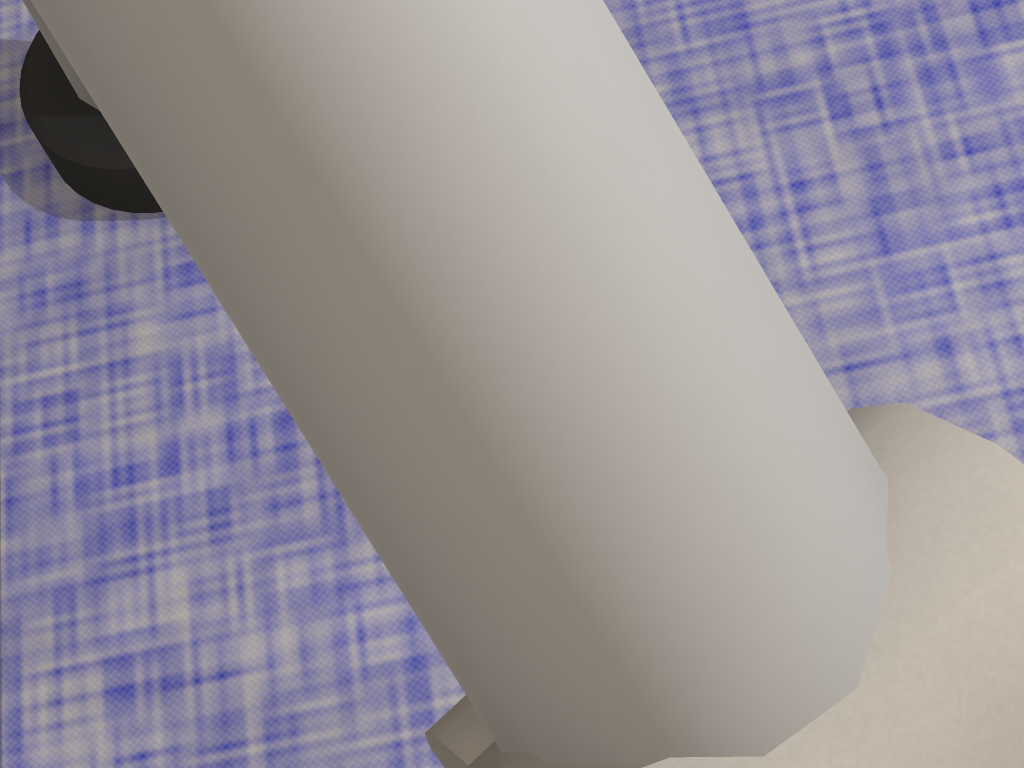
1. what depth is pixel 450,732 at
A) 53.1 centimetres
B) 92.1 centimetres
A
2. I wonder if pixel 173,388 is further away from the camera than pixel 957,719.
A) Yes
B) No
A
3. How far would I have to move to get from pixel 33,63 to pixel 107,154 in a straight line?
A) 2.6 centimetres
B) 3.9 centimetres
C) 5.7 centimetres
C
4. Which is the closer of the two, pixel 33,63 or pixel 974,580?
A) pixel 33,63
B) pixel 974,580
B
5. How far into the scene is pixel 107,154, counting from the camera?
A) 78.7 centimetres
B) 116.9 centimetres
A
